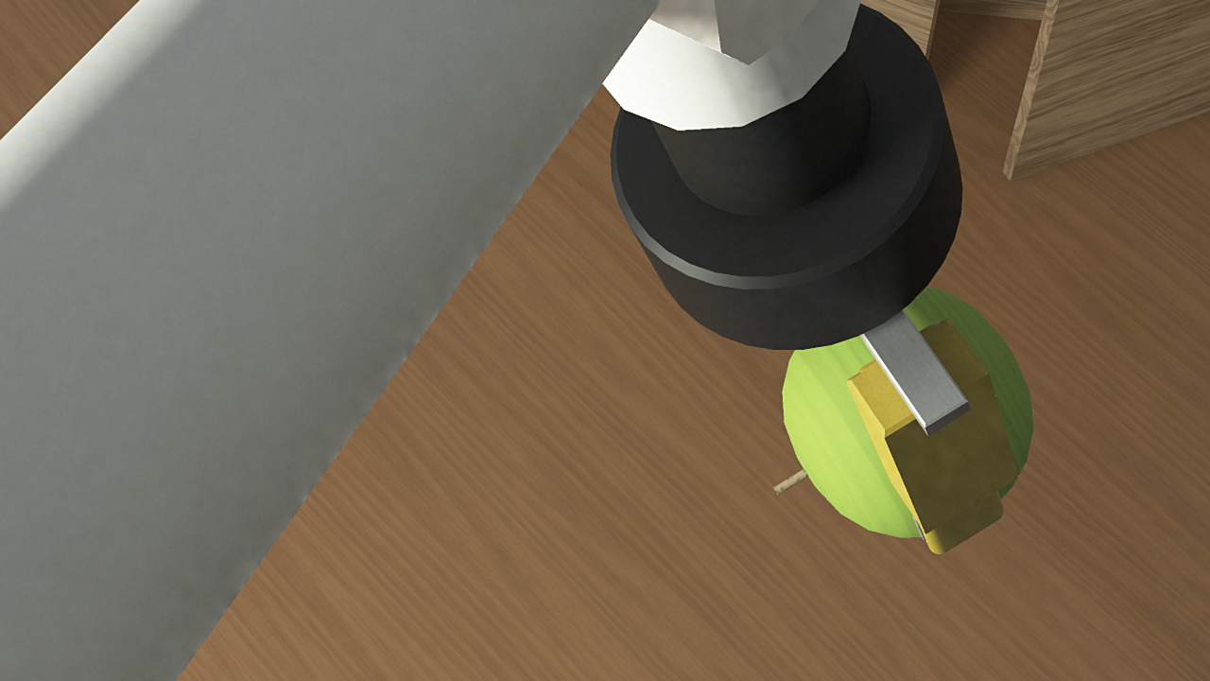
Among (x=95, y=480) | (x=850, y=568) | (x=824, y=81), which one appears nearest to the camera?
(x=95, y=480)

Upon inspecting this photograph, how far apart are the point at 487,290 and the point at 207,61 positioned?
5.052 ft

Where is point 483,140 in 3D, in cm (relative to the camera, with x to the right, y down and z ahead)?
(-1.5, -2.5, 24.9)

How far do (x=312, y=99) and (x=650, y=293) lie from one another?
153.9 centimetres

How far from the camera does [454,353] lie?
1.73 metres

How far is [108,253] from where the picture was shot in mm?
210

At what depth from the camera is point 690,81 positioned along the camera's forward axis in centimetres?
35.8

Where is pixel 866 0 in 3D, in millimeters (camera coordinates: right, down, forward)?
(230, -299, 1784)

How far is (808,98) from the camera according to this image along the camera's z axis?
1.256 feet

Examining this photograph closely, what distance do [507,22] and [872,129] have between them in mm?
178

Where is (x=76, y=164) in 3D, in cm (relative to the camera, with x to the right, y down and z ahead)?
(-5.7, -1.9, 21.8)

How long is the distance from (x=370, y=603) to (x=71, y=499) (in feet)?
4.66

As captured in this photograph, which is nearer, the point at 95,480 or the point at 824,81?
the point at 95,480

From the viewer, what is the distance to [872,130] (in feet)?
1.37

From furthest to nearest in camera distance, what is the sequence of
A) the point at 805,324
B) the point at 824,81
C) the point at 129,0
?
the point at 129,0 → the point at 805,324 → the point at 824,81

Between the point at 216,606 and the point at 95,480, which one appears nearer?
the point at 95,480

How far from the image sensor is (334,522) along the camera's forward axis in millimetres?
1638

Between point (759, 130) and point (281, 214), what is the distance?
176 mm

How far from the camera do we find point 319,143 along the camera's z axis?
0.23m

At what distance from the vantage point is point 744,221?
418 mm

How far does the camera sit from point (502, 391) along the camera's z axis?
67.33 inches

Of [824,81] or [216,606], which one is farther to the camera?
[824,81]

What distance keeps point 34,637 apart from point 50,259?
0.04 m
